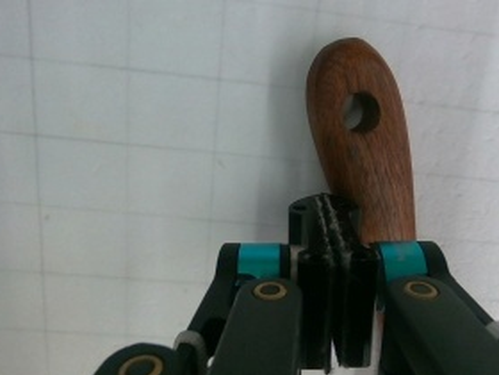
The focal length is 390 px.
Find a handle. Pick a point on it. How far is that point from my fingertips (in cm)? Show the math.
Where the fingertips would meet: at (311, 235), depth ≈ 11.2 cm
Handle: at (353, 108), depth ≈ 9.0 cm
Forward = object depth − fingertip depth = 9.0 − 11.2 = -2.2 cm
Right of the fingertips ≈ 0.8 cm
Down from the fingertips ≈ -3.1 cm
Straight-line distance = √(forward² + right² + down²) = √((-2.2)² + 0.8² + (-3.1)²) = 3.9 cm
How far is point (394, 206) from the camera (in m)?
0.090
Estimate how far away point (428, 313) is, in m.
0.061
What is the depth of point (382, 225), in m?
0.091
